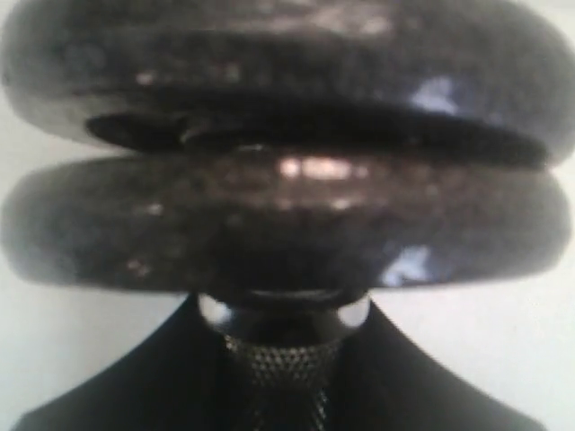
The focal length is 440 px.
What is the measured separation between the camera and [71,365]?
0.14 m

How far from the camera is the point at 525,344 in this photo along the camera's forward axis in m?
0.20

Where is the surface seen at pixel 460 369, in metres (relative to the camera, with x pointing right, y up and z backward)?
(0.074, -0.073, -0.191)

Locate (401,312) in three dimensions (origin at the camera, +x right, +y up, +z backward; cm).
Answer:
(4.6, -4.6, -17.9)

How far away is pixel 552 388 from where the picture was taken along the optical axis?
0.21 meters

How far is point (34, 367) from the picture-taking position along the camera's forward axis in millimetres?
139

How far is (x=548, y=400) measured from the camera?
0.674 ft

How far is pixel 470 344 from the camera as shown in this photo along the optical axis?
191mm

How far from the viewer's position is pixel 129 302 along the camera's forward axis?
15.0 centimetres

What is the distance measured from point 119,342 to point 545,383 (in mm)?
187

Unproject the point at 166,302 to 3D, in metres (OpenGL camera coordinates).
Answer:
(-0.041, -0.036, -0.154)

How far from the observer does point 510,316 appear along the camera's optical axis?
19.7 centimetres

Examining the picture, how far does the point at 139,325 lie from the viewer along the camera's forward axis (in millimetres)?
147

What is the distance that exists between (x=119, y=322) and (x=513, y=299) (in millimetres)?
163
